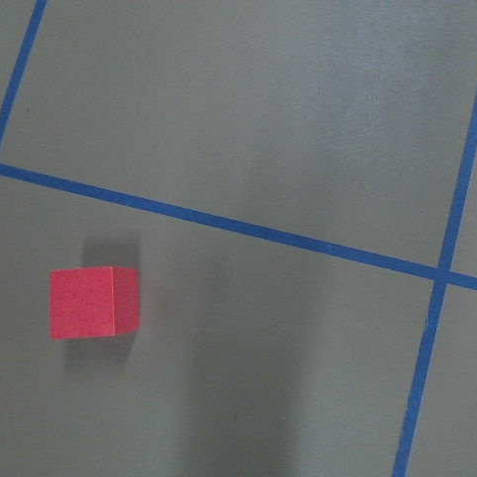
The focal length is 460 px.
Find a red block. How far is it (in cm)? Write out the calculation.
Pixel: (93, 300)
Edge pixels: (50, 304), (137, 300)
Size in pixels = √((137 − 50)² + (304 − 300)²) = 87 px
Real size ≈ 6.4 cm
Distance = focal length × real size ÷ size in pixels = 460 × 6.4 ÷ 87 = 33.8 cm
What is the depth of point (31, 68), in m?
0.412
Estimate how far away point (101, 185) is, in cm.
39.7
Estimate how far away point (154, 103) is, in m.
0.401
